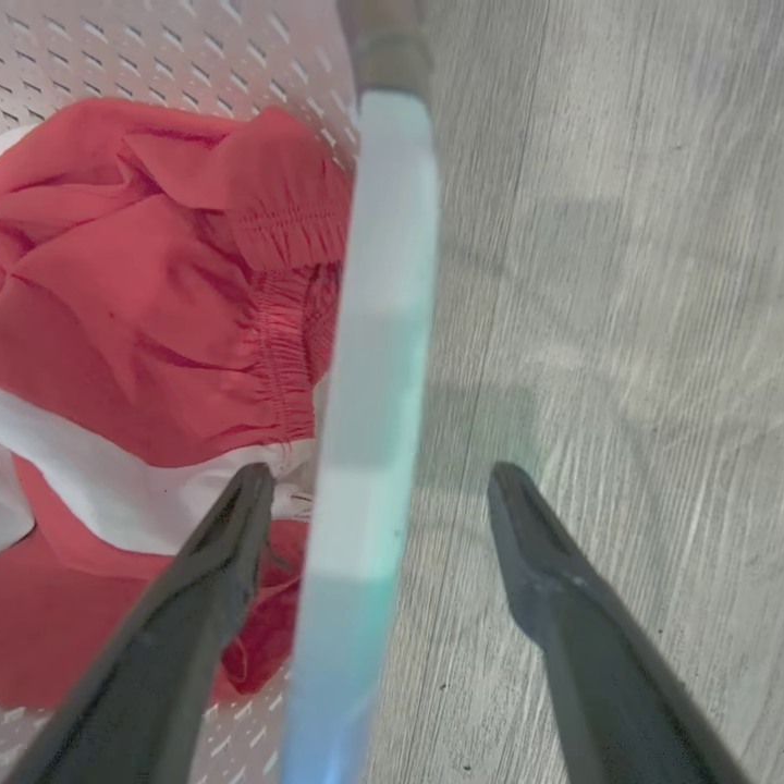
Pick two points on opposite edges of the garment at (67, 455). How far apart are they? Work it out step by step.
Real size ≈ 20.0 cm
Endpoints: (35, 705), (114, 100)
Size in pixels = √((114 - 35)² + (705 - 100)²) = 610 px
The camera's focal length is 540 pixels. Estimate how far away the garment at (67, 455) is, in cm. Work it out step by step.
Distance = focal length · real size / size in pixels = 540 · 20.0 / 610 = 17.7 cm
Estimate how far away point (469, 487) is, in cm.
21.9
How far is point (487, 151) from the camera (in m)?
0.21
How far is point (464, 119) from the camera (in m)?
0.21
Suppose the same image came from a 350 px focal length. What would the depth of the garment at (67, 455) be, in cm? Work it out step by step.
Distance = focal length · real size / size in pixels = 350 · 20.0 / 610 = 11.5 cm
